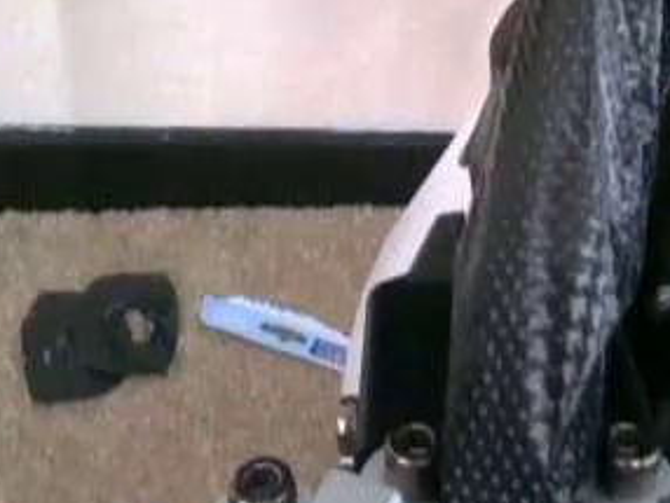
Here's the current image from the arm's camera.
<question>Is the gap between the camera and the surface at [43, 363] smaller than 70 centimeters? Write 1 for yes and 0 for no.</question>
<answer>1</answer>
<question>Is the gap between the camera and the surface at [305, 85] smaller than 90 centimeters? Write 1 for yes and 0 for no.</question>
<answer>1</answer>
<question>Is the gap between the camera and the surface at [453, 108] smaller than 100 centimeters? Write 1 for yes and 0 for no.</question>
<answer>1</answer>
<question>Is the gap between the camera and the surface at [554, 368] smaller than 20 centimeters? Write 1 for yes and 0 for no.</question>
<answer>1</answer>
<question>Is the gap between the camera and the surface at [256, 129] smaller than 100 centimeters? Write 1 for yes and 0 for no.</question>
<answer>1</answer>
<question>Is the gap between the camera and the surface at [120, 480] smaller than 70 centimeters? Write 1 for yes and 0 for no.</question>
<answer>1</answer>
